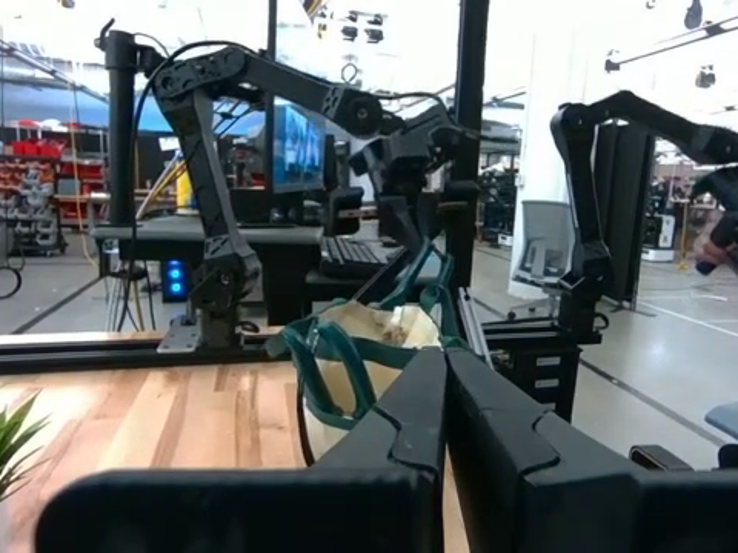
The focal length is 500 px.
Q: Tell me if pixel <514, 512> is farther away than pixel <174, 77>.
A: No
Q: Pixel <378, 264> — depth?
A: About 115.9 centimetres
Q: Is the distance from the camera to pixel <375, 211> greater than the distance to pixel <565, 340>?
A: No
